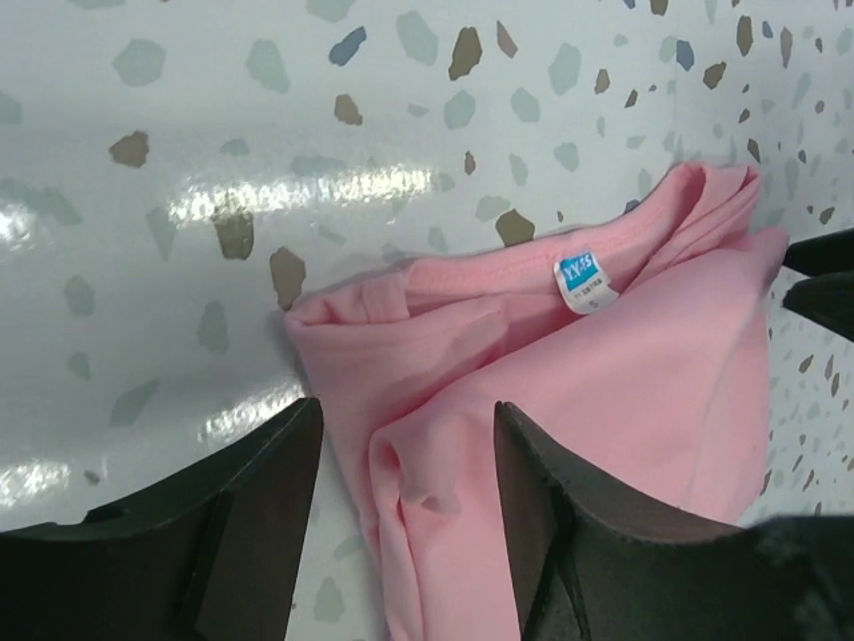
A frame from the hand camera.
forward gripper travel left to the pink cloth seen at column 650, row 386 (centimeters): 4.6
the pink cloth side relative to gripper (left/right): right
